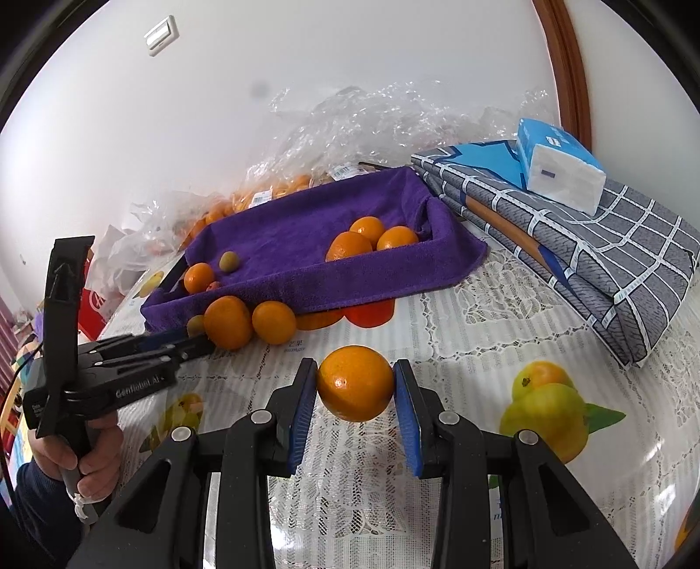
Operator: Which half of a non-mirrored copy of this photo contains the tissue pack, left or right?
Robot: right
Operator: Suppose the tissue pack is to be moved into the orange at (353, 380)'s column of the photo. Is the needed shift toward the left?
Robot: yes
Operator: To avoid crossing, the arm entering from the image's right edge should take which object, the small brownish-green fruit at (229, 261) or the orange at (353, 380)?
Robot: the orange
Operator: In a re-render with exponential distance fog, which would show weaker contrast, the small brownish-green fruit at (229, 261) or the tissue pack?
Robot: the small brownish-green fruit
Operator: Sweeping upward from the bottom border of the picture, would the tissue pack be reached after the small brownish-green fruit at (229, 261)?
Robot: yes
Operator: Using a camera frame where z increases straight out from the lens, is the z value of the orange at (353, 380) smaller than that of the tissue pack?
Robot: yes
